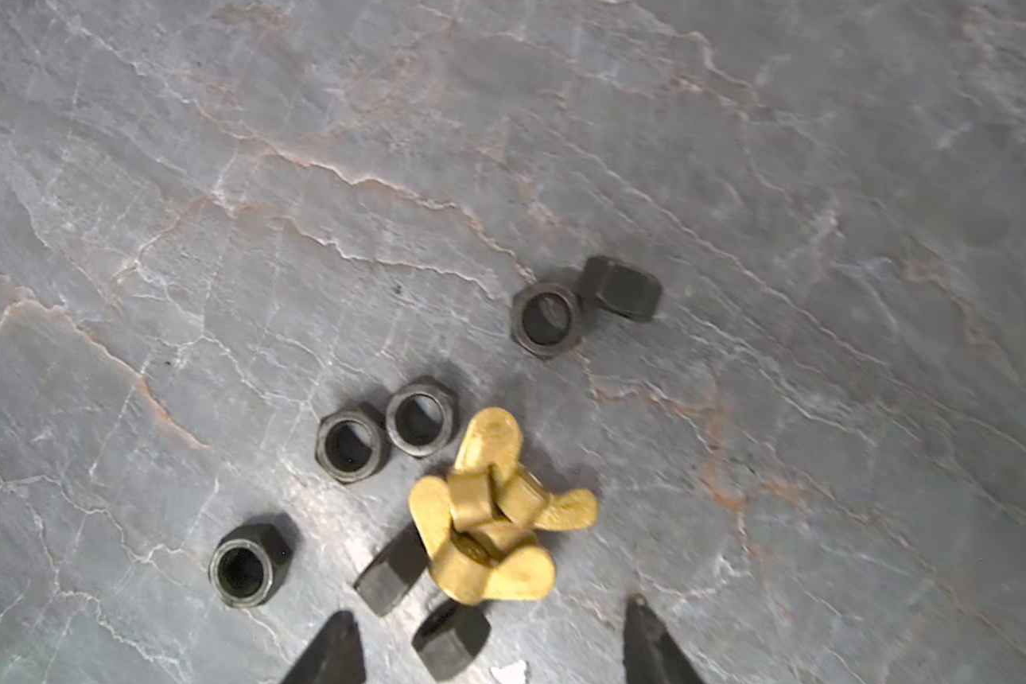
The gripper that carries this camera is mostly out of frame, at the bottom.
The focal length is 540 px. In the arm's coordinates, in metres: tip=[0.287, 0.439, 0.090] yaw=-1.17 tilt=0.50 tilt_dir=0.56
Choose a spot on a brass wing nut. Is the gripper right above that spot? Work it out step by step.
Brass wing nut: at (479, 511)
Where the gripper would land: (513, 532)
Error right in the image ≈ -0.009 m
Error up in the image ≈ 0.007 m
Image right, in the arm's axes = (cos(yaw), sin(yaw)) = (cos(-1.17), sin(-1.17)) = (0.390, -0.921)
Image up, in the arm's axes = (-sin(yaw), cos(yaw)) = (0.921, 0.390)
Move = error right × image right + error up × image up = -0.009 × (0.390, -0.921) + 0.007 × (0.921, 0.390) = (0.003, 0.011) m
Goal = tip + move = (0.287, 0.439) + (0.003, 0.011) = (0.290, 0.450) m
Distance to move = √(0.003² + 0.011²) = 0.011 m
Lined up (within 0.02 m)? 0.011 < 0.02, so yes
